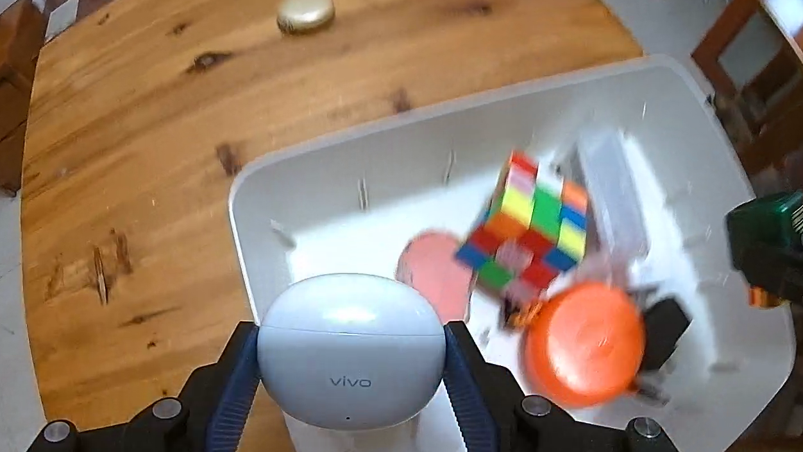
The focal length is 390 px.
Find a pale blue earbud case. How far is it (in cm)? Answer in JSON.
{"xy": [351, 359], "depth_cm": 9.5}
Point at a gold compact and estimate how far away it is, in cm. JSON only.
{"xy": [306, 11], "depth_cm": 29.8}
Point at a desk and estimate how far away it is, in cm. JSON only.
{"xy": [142, 135], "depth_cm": 29.4}
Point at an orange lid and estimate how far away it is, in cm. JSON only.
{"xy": [585, 347], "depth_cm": 18.3}
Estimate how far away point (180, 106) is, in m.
0.30
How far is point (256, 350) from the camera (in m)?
0.10
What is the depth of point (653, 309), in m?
0.20
